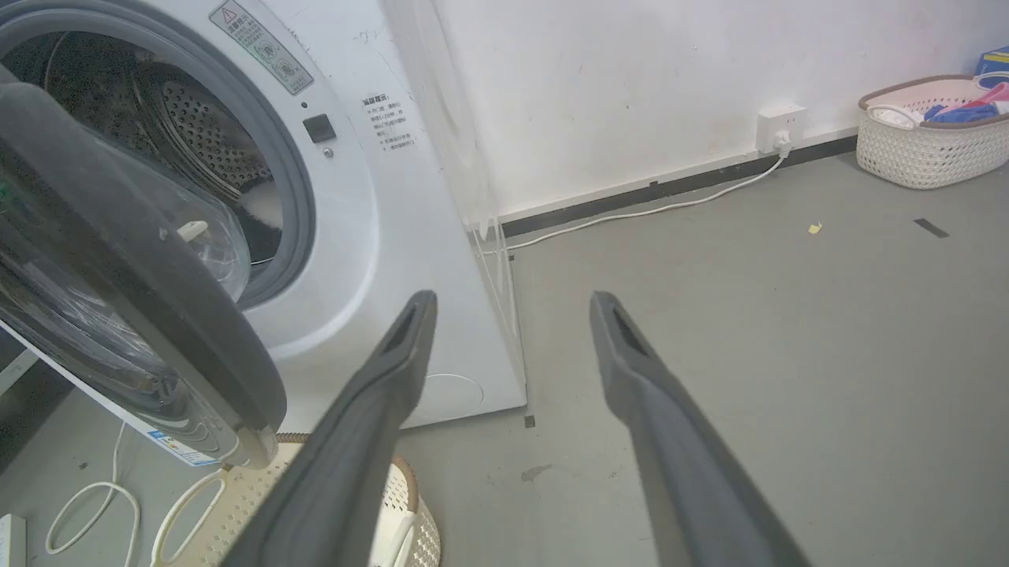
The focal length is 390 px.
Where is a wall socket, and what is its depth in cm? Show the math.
Pixel: (779, 119)
Opposite edges: (757, 126), (804, 130)
Apparent span = √((804 − 757)² + (130 − 126)²) = 47 px
Physical span ≈ 10.6 cm
Distance = focal length × physical span / apparent span = 390 × 10.6 / 47 = 88.0 cm
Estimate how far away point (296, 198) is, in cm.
38.7
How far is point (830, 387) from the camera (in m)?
0.524
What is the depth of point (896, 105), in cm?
78.2
